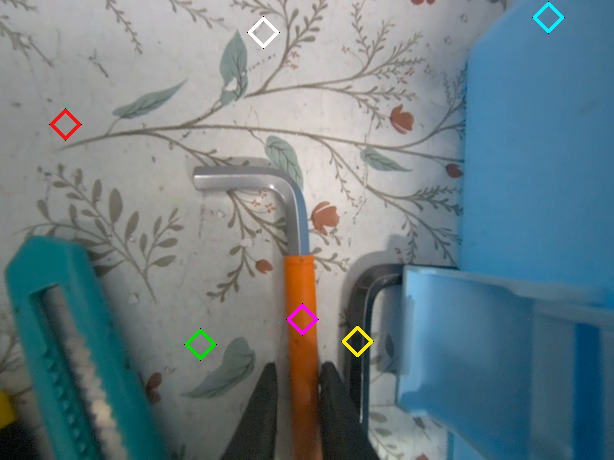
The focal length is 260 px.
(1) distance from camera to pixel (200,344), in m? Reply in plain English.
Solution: The distance between the lens and pixel (200,344) is 0.094 metres.
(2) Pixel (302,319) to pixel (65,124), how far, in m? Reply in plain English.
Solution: Pixel (65,124) lies at a distance from pixel (302,319) of about 0.108 metres.
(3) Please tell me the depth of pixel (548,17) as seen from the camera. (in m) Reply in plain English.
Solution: The depth at pixel (548,17) is 0.079 metres.
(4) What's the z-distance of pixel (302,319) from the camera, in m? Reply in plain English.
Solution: Pixel (302,319) sits 0.092 metres from the camera.
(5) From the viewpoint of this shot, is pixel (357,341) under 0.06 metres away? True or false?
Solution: false
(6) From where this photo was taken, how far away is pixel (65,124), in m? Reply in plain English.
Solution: The camera is separated from pixel (65,124) by 0.091 metres.
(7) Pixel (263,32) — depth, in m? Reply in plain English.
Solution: Pixel (263,32) appears at a camera distance of 0.106 metres.
